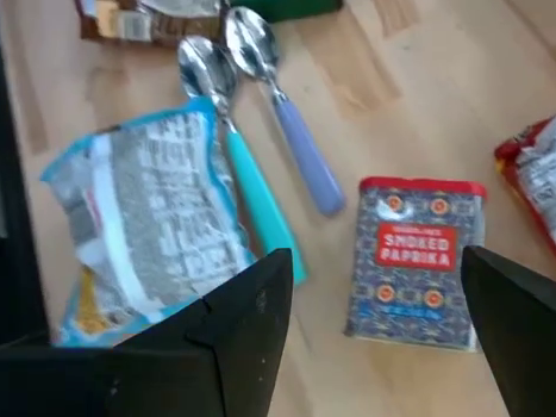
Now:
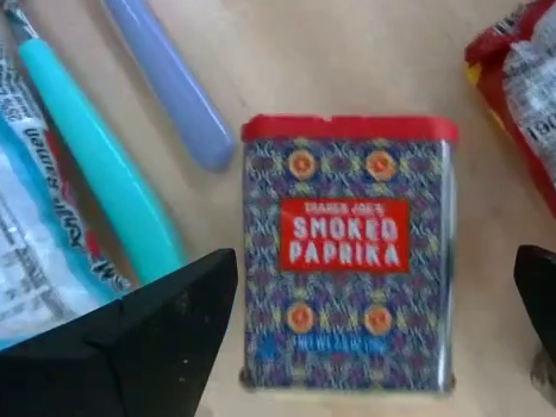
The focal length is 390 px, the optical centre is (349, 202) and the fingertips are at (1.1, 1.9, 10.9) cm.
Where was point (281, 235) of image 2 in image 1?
[378, 243]
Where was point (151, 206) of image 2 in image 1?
[287, 233]
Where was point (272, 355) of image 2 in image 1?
[367, 314]
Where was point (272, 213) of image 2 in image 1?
[374, 230]
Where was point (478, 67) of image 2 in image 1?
[501, 161]
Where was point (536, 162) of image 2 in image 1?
[538, 218]
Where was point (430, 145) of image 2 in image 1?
[470, 197]
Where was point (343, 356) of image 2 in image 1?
[411, 319]
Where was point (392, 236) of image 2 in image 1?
[445, 248]
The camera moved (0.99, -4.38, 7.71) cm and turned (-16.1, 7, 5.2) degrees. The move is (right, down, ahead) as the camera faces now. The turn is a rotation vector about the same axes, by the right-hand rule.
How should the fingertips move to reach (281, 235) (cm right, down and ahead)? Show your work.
In image 1: (378, 243)
Lens distortion: small
Without the rotation = (378, 243) rotated by (16.1, -7, -5.2) degrees = (329, 132)
Disparity in y = 132 - 235 = -103 px
Pixels from centre = 132 - 202 = -70 px
Depth = (focal length * move down - pixels from centre * move ahead) / disparity = (390 * (-4.38) - (-70) * 7.71) / (-103) = (-1708.2 - (-539.7)) / (-103) = -1168.5 / (-103) = 11.3 cm
Right of the camera = (x - centre x) * depth / focal length = (281 - 349) * 11.3 / 390 = -2.0 cm
Down from the camera = (y - centre y) * depth / focal length = (235 - 202) * 11.3 / 390 = 1.0 cm
From the fingertips = (right, down, depth) - fingertips = (-2.0, 1.0, 11.3) - (1.1, 1.9, 10.9) = (-3.1, -0.9, 0.4) cm
Between the fingers? maybe
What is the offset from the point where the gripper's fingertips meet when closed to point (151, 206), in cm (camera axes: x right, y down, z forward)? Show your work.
In image 1: (287, 233)
Lens distortion: small
Without the rotation = (287, 233) rotated by (16.1, -7, -5.2) degrees = (233, 130)
Disparity in x = 233 - 151 = 82 px
Pixels from centre = 233 - 349 = -116 px
Depth = (focal length * move right - pixels from centre * move ahead) / disparity = (390 * 0.99 - (-116) * 7.71) / 82 = (386.1 - (-894.36)) / 82 = 1280.46 / 82 = 15.6 cm
Right of the camera = (x - centre x) * depth / focal length = (151 - 349) * 15.6 / 390 = -7.9 cm
Down from the camera = (y - centre y) * depth / focal length = (206 - 202) * 15.6 / 390 = 0.2 cm
From the fingertips = (right, down, depth) - fingertips = (-7.9, 0.2, 15.6) - (1.1, 1.9, 10.9) = (-9.0, -1.7, 4.7) cm
Between the fingers? no
